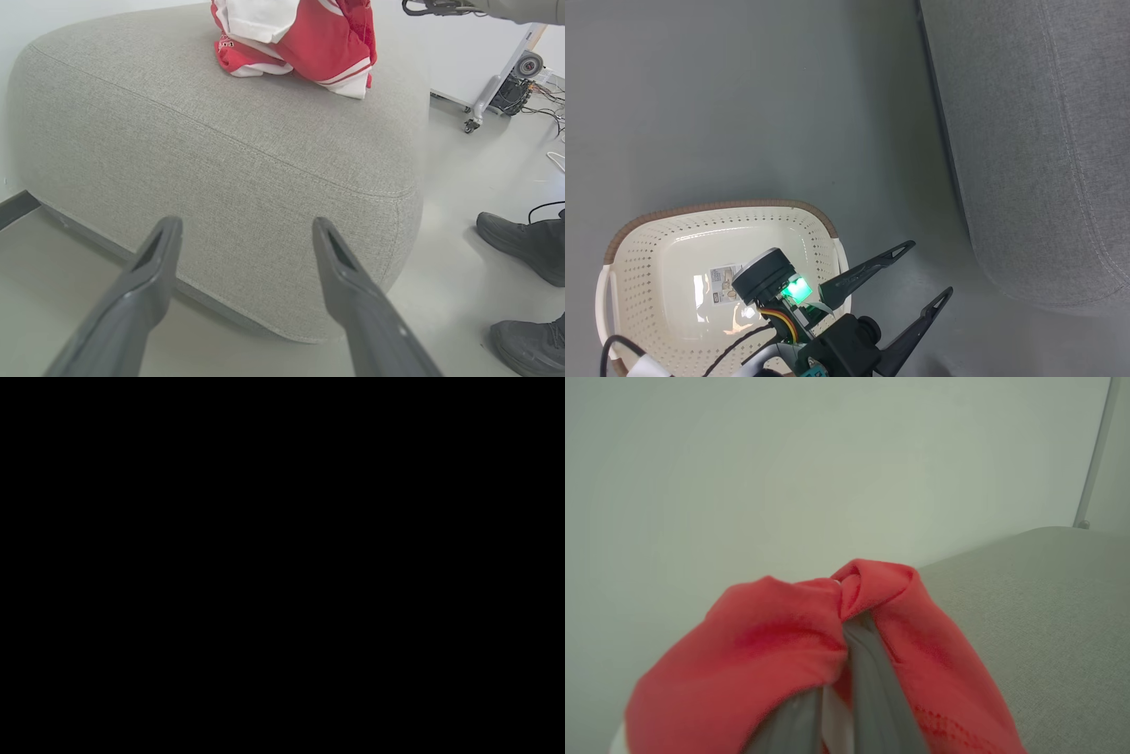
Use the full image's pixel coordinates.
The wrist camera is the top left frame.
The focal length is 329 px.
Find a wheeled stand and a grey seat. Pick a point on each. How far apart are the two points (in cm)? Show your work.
Wheeled stand: pixel (488, 94), depth: about 145.1 cm
Grey seat: pixel (214, 134), depth: about 34.7 cm
Offset across the image: about 123.6 cm
Depth offset = 145.1 - 34.7 = 110.4 cm
Distance = sqrt(offset across the image^2 + depth offset^2) = sqrt(123.6^2 + 110.4^2) = 165.7 cm
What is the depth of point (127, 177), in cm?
39.0
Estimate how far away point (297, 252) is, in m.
0.351
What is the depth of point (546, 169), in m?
1.378
